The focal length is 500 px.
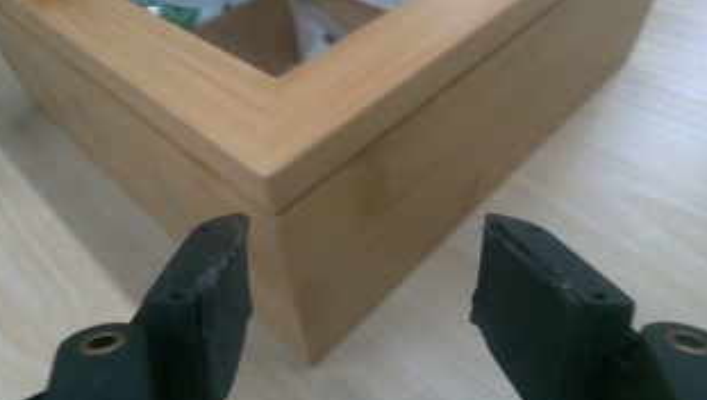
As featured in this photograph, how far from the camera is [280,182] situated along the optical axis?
3.91 inches

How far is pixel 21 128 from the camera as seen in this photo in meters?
0.253

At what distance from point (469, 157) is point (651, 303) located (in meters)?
0.080

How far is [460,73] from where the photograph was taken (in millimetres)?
134

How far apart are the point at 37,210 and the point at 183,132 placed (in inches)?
5.69

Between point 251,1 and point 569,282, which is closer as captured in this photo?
point 569,282

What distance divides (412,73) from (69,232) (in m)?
0.166

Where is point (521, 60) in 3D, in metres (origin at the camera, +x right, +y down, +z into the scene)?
(0.053, -0.044, 0.161)

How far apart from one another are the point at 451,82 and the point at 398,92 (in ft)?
0.076

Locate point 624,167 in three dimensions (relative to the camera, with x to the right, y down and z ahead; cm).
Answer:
(11.3, -1.4, 21.6)

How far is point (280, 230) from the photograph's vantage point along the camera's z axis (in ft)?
0.354

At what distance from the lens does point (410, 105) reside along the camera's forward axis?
0.123 m

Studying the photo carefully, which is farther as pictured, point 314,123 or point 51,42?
point 51,42

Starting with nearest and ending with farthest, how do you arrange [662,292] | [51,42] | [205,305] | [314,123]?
1. [205,305]
2. [314,123]
3. [51,42]
4. [662,292]

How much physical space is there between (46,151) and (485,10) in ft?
0.716

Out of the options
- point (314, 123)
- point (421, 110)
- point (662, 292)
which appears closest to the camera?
point (314, 123)

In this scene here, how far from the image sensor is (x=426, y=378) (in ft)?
0.515

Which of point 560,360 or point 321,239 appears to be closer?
point 560,360

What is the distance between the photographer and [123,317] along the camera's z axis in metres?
0.175

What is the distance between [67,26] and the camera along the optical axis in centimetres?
14.1

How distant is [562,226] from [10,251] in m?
0.225

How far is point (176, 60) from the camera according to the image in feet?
0.411

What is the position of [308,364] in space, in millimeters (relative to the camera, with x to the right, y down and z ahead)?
(-15, 54, 161)
